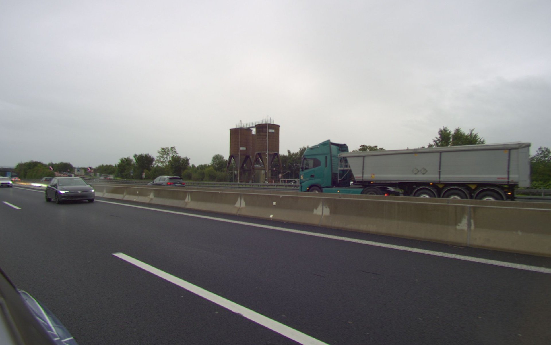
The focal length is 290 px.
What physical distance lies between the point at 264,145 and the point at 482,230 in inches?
2601

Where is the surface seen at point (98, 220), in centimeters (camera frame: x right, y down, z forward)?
(-580, 161, 964)

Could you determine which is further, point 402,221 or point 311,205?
point 311,205

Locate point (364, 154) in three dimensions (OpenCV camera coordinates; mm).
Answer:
(5895, -1049, 18194)

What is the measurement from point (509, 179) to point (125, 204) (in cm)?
1833

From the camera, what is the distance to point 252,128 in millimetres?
78238

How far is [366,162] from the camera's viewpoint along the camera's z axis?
18401 millimetres

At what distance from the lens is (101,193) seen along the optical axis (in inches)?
792

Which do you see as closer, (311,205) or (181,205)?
(311,205)

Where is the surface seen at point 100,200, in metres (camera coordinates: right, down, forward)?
(-10.74, 1.77, 18.04)

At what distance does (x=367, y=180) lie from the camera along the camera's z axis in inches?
655

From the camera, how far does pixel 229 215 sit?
34.5 ft

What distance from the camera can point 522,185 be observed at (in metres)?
12.2

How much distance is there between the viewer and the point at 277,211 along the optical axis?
9.25 meters

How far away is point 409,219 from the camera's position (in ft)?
21.8

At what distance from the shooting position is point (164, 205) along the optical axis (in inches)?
548

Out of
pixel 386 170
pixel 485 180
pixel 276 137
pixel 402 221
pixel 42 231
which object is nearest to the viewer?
pixel 402 221

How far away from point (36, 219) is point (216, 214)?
20.7 feet

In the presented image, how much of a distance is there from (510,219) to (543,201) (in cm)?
258

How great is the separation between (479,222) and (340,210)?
3.11 meters

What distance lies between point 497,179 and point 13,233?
57.7ft

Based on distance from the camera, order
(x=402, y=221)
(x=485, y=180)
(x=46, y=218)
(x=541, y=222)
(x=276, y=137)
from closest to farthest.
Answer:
1. (x=541, y=222)
2. (x=402, y=221)
3. (x=46, y=218)
4. (x=485, y=180)
5. (x=276, y=137)
